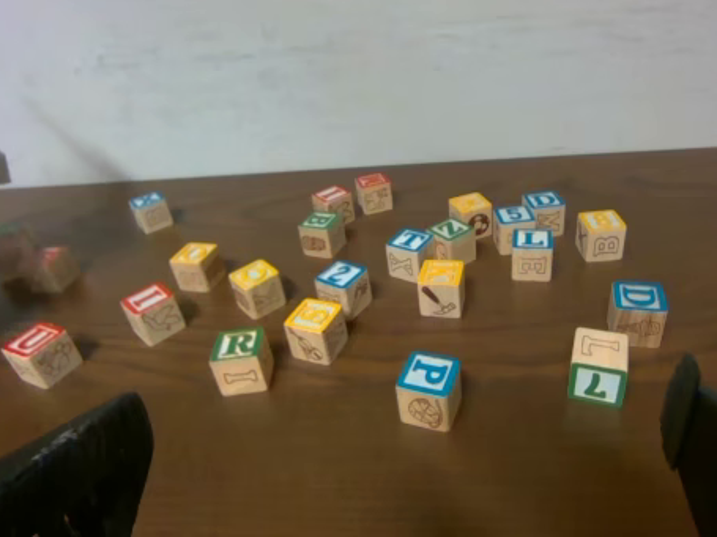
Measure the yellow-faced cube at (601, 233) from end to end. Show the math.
Physical size ≈ 3.9 cm
Edge pixels: (601, 211), (601, 260)
Apparent size = 260 - 211 = 49 px
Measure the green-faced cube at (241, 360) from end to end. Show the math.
Physical size ≈ 4.0 cm
Edge pixels: (237, 330), (246, 392)
Apparent size = √((246 - 237)² + (392 - 330)²) = 63 px
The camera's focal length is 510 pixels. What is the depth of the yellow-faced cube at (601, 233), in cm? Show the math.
Depth = focal length · physical size / apparent size = 510 · 3.9 / 49 = 40.6 cm
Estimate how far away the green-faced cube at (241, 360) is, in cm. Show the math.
Depth = focal length · physical size / apparent size = 510 · 4.0 / 63 = 32.4 cm
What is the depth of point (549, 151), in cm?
60.1
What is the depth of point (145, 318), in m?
0.365
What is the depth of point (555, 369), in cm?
32.2
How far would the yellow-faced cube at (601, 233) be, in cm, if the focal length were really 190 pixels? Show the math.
Depth = focal length · physical size / apparent size = 190 · 3.9 / 49 = 15.1 cm
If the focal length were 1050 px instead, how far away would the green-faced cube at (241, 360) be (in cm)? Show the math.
Depth = focal length · physical size / apparent size = 1050 · 4.0 / 63 = 66.7 cm
